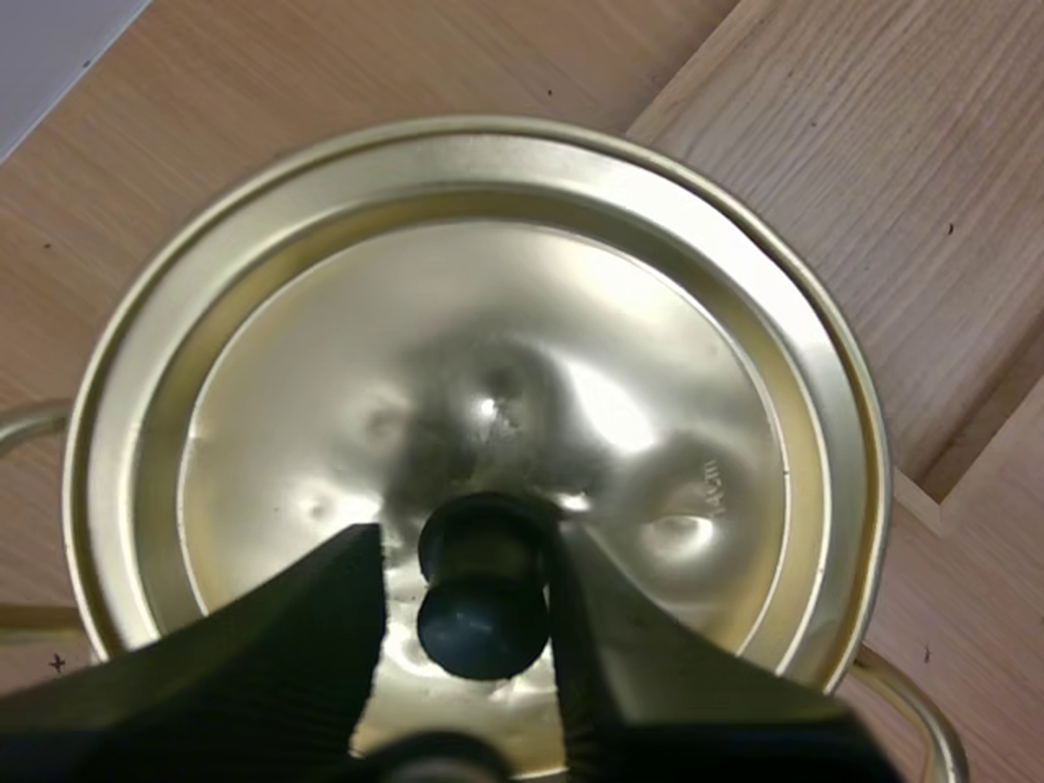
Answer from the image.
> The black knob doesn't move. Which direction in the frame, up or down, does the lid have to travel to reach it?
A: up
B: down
B
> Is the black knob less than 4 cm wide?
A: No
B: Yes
B
